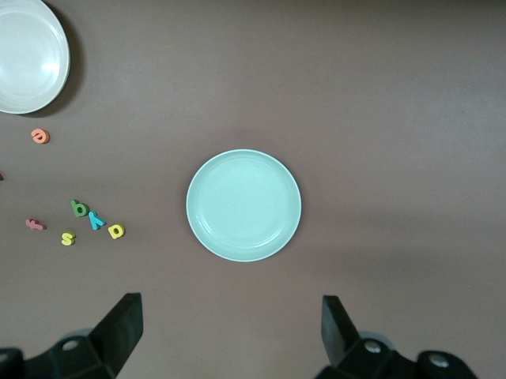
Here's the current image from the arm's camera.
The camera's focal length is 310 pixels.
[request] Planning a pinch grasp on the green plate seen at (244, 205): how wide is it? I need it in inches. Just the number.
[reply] 7.9
